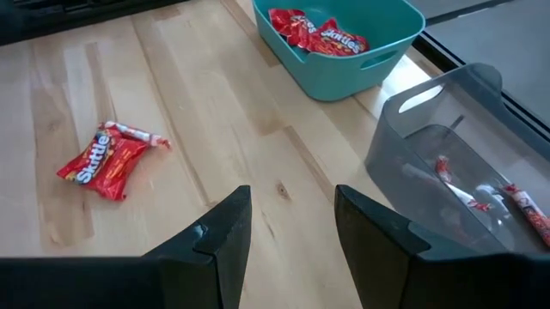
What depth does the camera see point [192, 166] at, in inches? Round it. Roughly 11 inches from the viewpoint.
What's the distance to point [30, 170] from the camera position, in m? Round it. 0.28 meters, roughly.
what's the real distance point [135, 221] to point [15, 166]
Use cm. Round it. The distance is about 15 centimeters.
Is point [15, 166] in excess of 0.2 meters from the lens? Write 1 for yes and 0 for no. 1
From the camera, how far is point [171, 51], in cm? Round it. I'd say 38 centimeters.
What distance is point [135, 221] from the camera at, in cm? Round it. Point [135, 221] sits about 26 centimeters away.
